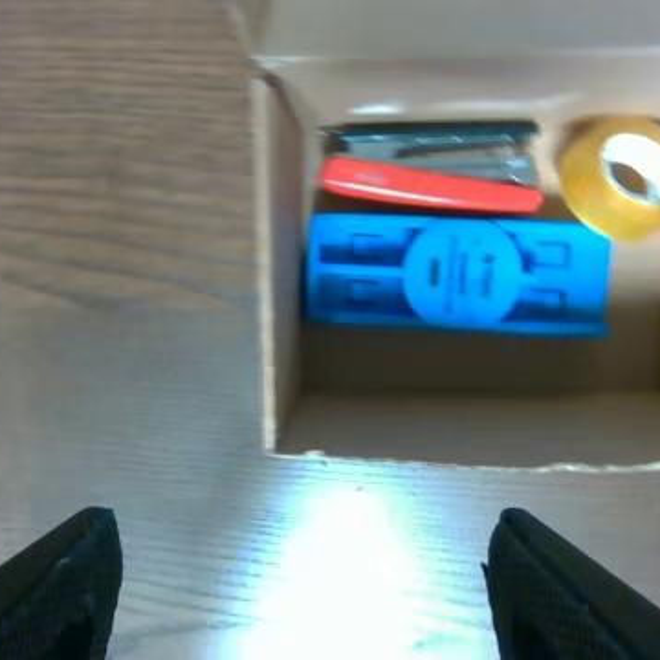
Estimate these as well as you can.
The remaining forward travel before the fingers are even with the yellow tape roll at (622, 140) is 19.8 centimetres.
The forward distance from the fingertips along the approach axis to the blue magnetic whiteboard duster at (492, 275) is 18.6 centimetres.
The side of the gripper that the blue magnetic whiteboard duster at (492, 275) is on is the right.
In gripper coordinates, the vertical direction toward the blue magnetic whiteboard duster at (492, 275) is down.
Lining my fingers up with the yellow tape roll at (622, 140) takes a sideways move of 14.1 centimetres right.
